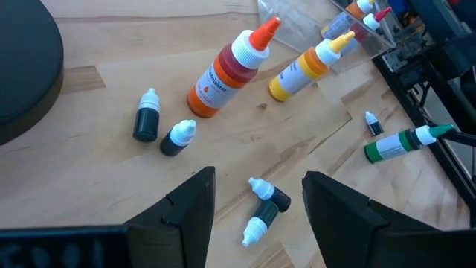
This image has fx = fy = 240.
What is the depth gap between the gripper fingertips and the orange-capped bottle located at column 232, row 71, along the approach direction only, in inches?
4 in.
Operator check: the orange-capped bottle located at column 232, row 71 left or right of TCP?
Left.
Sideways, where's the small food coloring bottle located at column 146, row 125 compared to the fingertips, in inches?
Left 3 in.
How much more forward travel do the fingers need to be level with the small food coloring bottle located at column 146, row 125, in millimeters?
89 mm.
